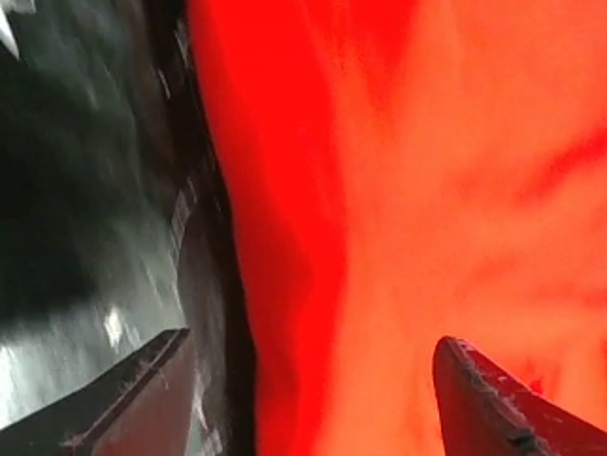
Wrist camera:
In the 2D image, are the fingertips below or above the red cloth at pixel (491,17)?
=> Below.
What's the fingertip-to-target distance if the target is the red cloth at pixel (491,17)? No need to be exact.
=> About 4in.
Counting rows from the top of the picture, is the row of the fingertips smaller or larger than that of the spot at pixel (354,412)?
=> Smaller.
